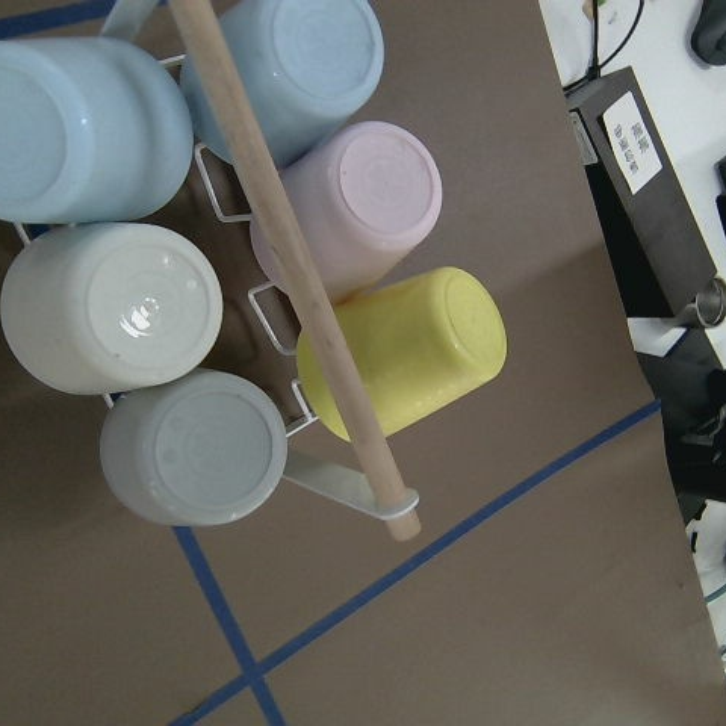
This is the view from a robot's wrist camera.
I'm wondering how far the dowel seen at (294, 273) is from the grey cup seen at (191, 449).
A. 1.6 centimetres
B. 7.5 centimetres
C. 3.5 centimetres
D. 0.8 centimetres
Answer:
B.
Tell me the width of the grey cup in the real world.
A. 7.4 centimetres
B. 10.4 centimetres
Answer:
A.
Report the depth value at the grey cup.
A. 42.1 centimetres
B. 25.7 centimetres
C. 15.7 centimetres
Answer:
B.
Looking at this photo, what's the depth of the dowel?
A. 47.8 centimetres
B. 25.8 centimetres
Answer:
B.
